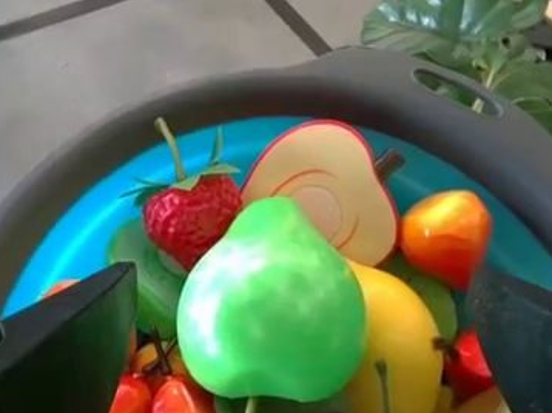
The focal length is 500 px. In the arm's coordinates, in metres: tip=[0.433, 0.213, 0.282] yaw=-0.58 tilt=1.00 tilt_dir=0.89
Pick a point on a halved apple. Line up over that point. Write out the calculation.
Halved apple: pixel (327, 202)
Spot straight below the gripper: (296, 307)
Offset right in the image ≈ 0.020 m
Offset up in the image ≈ 0.053 m
Image right, in the arm's axes = (cos(yaw), sin(yaw)) = (cos(-0.58), sin(-0.58)) = (0.836, -0.548)
Image up, in the arm's axes = (-sin(yaw), cos(yaw)) = (0.548, 0.836)
Move = offset right × image right + offset up × image up = 0.020 × (0.836, -0.548) + 0.053 × (0.548, 0.836) = (0.046, 0.033) m
New position = tip + move = (0.433, 0.213) + (0.046, 0.033) = (0.479, 0.246) m
Length of the move = √(0.046² + 0.033²) = 0.057 m
Lined up to begin with (within 0.02 m)? 0.057 ≥ 0.02, so no
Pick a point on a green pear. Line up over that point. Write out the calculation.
Green pear: pixel (269, 310)
Spot straight below the gripper: (296, 307)
Offset right in the image ≈ -0.005 m
Offset up in the image ≈ -0.001 m
Image right, in the arm's axes = (cos(yaw), sin(yaw)) = (cos(-0.58), sin(-0.58)) = (0.836, -0.548)
Image up, in the arm's axes = (-sin(yaw), cos(yaw)) = (0.548, 0.836)
Move = offset right × image right + offset up × image up = -0.005 × (0.836, -0.548) + (-0.001) × (0.548, 0.836) = (-0.005, 0.002) m
New position = tip + move = (0.433, 0.213) + (-0.005, 0.002) = (0.428, 0.215) m
Length of the move = √((-0.005)² + 0.002²) = 0.005 m
Lined up to begin with (within 0.02 m)? 0.005 < 0.02, so yes
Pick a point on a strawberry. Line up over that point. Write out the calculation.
Strawberry: pixel (193, 216)
Spot straight below the gripper: (296, 307)
Offset right in the image ≈ -0.025 m
Offset up in the image ≈ 0.038 m
Image right, in the arm's axes = (cos(yaw), sin(yaw)) = (cos(-0.58), sin(-0.58)) = (0.836, -0.548)
Image up, in the arm's axes = (-sin(yaw), cos(yaw)) = (0.548, 0.836)
Move = offset right × image right + offset up × image up = -0.025 × (0.836, -0.548) + 0.038 × (0.548, 0.836) = (0.000, 0.045) m
New position = tip + move = (0.433, 0.213) + (0.000, 0.045) = (0.433, 0.258) m
Length of the move = √(0.000² + 0.045²) = 0.045 m
Lined up to begin with (within 0.02 m)? 0.045 ≥ 0.02, so no
